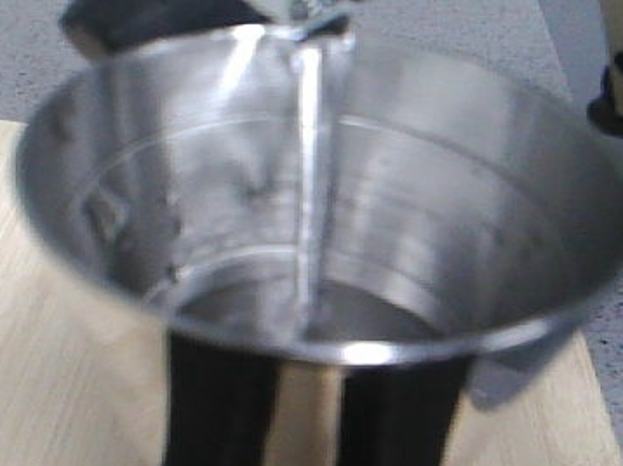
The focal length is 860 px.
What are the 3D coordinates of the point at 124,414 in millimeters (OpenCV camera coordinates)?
(-18, 17, 81)

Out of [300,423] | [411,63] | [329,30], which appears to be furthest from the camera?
[411,63]

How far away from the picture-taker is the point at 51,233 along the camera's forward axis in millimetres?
86

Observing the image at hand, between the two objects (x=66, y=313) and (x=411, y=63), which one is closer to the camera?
(x=411, y=63)

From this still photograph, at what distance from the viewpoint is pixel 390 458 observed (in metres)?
0.066

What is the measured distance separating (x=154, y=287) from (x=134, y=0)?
4.0cm

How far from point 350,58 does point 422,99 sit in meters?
0.011

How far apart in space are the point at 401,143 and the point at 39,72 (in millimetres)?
322

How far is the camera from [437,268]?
0.402 feet

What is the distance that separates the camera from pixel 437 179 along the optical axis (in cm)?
11.7

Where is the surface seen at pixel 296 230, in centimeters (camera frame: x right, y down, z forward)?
(-0.2, 0.0, 12.4)

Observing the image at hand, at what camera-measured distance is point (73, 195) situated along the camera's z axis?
0.308 feet

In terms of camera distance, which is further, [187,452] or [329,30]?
[329,30]

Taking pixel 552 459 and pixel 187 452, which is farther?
pixel 552 459

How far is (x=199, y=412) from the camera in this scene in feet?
0.214

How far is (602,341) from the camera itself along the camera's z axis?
0.939ft

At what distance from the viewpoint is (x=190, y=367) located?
63 millimetres

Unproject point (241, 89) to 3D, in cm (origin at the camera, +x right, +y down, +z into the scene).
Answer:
(-0.8, -1.7, 10.3)

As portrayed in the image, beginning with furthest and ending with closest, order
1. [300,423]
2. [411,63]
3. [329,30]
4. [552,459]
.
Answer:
[552,459] > [411,63] > [329,30] > [300,423]

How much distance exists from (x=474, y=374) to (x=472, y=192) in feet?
0.178

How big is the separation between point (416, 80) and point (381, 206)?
0.019m

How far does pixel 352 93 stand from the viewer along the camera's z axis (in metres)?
0.112
